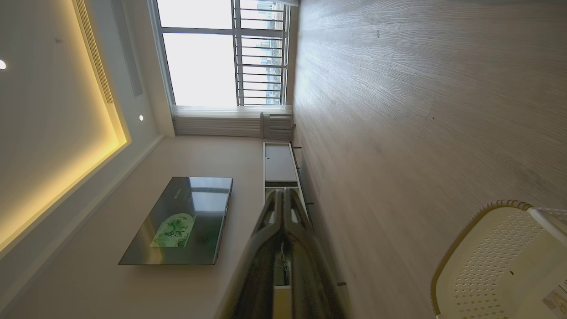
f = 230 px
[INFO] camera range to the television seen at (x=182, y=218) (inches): 85.5
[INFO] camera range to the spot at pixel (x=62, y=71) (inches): 94.4
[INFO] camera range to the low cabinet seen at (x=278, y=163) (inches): 93.5
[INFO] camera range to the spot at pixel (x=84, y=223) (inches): 88.9
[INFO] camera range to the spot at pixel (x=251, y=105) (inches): 163.2
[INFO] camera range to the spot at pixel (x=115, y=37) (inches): 122.5
